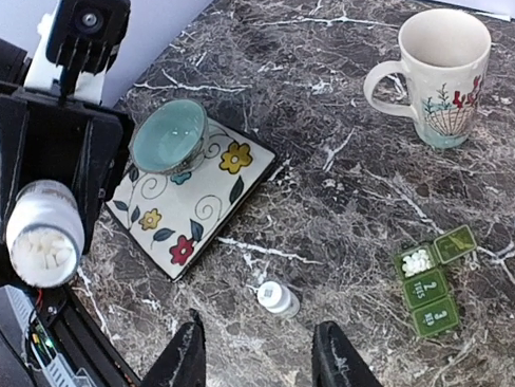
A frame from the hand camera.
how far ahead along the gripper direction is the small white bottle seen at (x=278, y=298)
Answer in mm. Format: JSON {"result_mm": 168}
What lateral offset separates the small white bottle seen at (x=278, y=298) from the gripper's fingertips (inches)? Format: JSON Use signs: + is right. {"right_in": 0.7}
